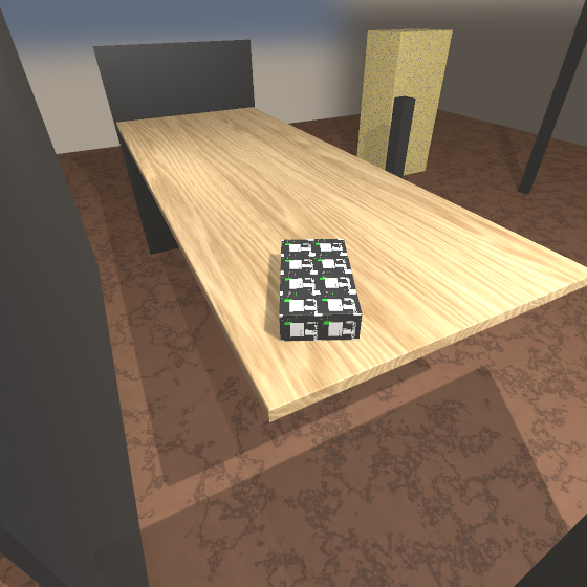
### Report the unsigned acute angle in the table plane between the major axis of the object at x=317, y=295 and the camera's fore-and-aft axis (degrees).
around 0 deg

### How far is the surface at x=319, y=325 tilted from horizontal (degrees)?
around 90 deg

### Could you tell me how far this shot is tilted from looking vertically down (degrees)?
around 53 deg

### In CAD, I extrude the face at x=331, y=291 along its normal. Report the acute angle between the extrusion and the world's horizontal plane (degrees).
around 90 deg

